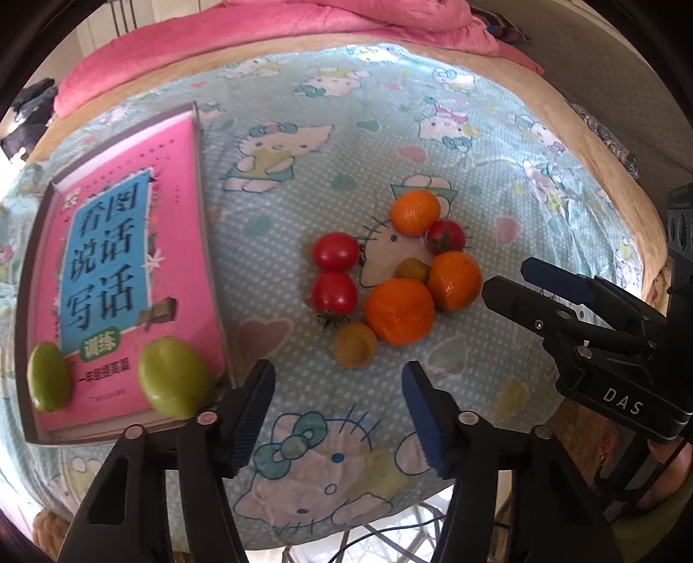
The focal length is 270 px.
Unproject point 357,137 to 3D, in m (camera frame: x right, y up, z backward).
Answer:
(0.017, 0.163, -0.238)

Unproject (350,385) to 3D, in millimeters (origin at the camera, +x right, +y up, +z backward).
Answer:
(5, -53, -153)

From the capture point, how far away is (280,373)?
153 millimetres

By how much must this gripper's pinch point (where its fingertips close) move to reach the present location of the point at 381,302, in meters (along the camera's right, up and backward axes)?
(0.023, 0.031, -0.022)

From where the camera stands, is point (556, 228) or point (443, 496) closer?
point (443, 496)

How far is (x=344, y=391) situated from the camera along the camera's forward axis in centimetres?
15.1

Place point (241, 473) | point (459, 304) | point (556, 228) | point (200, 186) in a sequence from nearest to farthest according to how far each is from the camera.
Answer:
1. point (241, 473)
2. point (459, 304)
3. point (200, 186)
4. point (556, 228)

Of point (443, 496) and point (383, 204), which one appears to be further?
point (383, 204)

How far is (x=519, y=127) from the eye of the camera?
309 millimetres

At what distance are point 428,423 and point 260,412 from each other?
61 mm

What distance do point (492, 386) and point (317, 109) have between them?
0.324m

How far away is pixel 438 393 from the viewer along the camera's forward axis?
87mm

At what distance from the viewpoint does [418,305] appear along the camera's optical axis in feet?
0.498

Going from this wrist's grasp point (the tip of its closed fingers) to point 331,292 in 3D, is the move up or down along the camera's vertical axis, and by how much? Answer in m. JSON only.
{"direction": "up", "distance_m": 0.037}

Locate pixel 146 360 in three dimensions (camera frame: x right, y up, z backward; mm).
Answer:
(-98, -32, -106)

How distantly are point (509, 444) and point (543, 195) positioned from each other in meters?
0.325

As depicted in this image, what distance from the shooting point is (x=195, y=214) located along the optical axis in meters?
0.179

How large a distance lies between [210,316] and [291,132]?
0.201 m

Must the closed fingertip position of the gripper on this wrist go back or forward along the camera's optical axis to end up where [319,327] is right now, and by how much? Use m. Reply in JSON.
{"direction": "forward", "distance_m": 0.036}

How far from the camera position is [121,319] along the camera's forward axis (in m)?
0.143

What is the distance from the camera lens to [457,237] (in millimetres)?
181

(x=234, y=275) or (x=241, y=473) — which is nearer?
(x=241, y=473)

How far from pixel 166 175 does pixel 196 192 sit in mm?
51

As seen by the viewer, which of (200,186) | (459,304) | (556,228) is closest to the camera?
(459,304)

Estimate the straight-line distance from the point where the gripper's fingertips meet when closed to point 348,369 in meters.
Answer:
0.028

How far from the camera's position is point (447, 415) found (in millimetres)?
76

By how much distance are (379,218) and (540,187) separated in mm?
247
